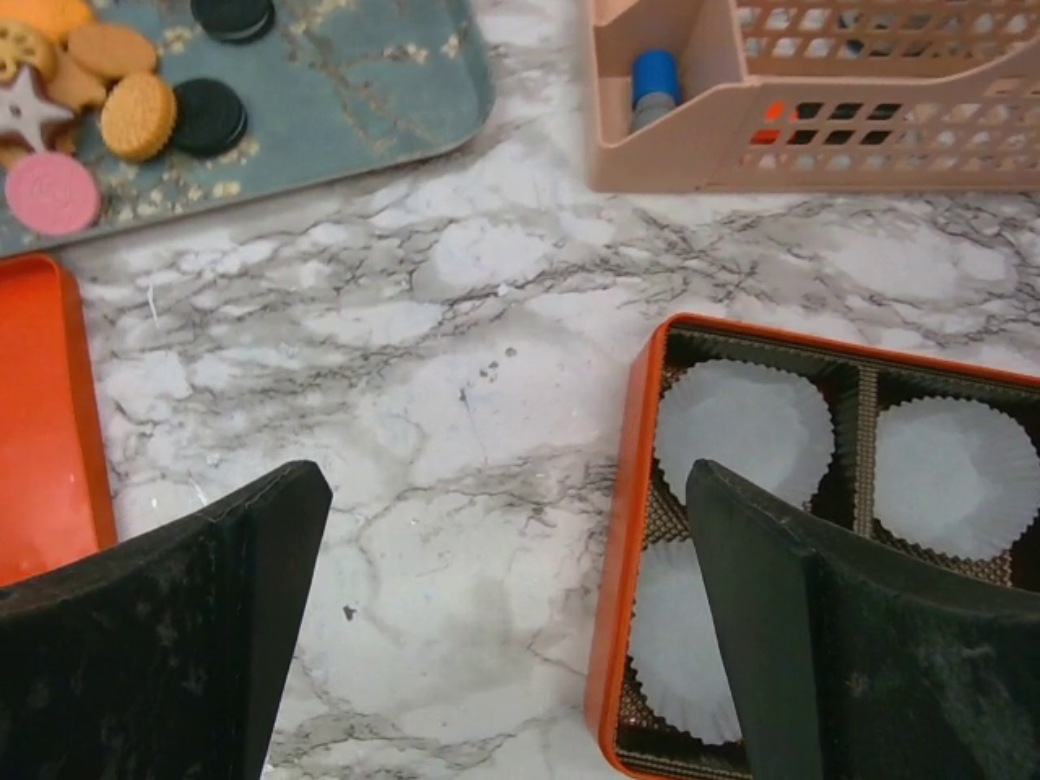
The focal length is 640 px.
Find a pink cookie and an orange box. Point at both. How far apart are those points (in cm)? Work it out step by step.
Pink cookie: pixel (52, 194), depth ≈ 33.9 cm
Orange box: pixel (637, 743), depth ≈ 27.0 cm
Gap in the image plane ≈ 39.7 cm
Depth gap = 33.9 − 27.0 = 6.9 cm
Straight-line distance = √(gap in the image plane² + depth gap²) = √(39.7² + 6.9²) = 40.3 cm
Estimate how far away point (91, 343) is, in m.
0.34
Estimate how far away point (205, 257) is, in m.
0.36
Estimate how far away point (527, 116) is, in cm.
39.1
